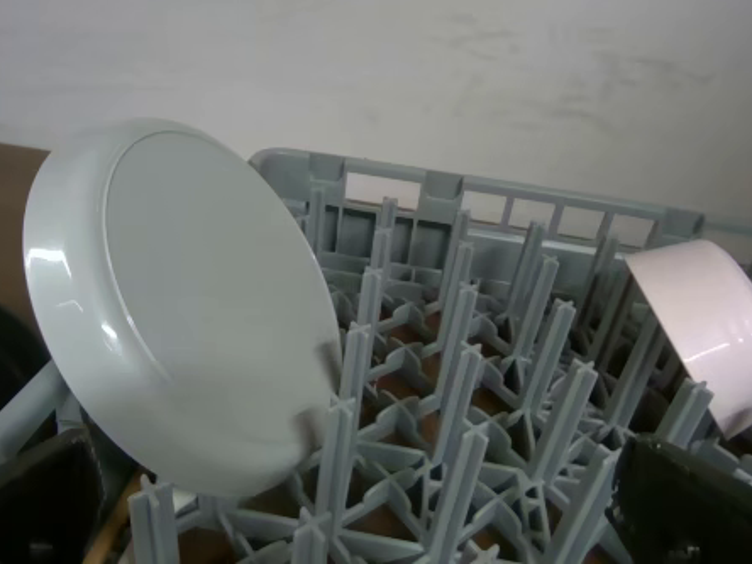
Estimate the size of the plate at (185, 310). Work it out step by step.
Real size ~ 16.4 cm
Edges: (95, 130), (273, 485)
Size in pixels = sqrt((273 - 95)**2 + (485 - 130)**2) = 397 px
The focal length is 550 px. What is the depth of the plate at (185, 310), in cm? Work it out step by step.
Depth = focal length * real size / size in pixels = 550 * 16.4 / 397 = 22.7 cm
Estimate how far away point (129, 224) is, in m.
0.209
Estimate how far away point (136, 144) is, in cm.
23.0
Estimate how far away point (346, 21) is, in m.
0.544
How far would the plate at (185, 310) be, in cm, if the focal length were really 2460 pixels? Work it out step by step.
Depth = focal length * real size / size in pixels = 2460 * 16.4 / 397 = 101.6 cm
